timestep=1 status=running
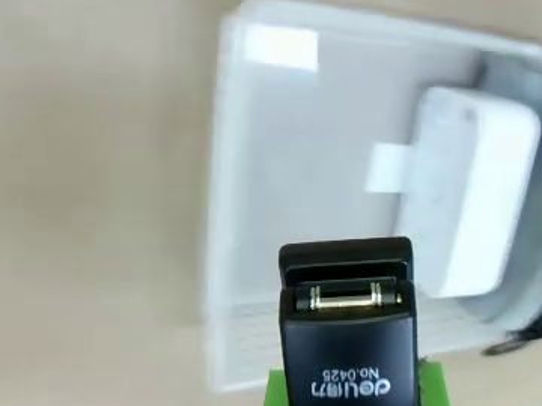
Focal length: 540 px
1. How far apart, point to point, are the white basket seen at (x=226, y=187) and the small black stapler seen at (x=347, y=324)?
0.238 metres.
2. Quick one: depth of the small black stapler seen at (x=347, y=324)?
0.109 metres.
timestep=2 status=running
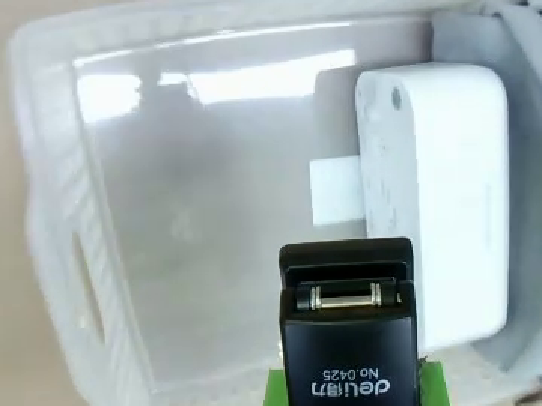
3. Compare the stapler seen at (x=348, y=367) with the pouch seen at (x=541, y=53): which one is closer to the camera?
The stapler.
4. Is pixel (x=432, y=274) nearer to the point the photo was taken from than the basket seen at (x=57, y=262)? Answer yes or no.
No.
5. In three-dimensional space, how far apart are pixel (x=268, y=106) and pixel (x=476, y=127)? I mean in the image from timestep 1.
0.126 metres.
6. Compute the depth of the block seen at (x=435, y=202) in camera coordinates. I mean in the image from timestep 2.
0.223 metres.
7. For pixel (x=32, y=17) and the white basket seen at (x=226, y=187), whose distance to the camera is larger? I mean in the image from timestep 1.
The white basket seen at (x=226, y=187).
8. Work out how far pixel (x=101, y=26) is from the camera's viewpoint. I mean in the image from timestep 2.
0.246 metres.
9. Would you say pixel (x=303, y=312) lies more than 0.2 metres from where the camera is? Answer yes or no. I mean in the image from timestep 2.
No.
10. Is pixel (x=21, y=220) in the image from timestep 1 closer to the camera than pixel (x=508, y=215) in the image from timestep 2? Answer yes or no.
No.
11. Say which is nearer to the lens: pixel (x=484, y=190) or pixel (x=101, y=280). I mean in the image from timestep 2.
Pixel (x=484, y=190).
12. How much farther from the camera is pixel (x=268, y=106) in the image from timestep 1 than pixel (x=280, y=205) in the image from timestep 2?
0.044 metres.
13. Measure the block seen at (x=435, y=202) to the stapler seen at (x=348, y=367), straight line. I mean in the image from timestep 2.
0.130 metres.
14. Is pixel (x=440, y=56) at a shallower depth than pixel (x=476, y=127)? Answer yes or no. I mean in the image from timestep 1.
No.
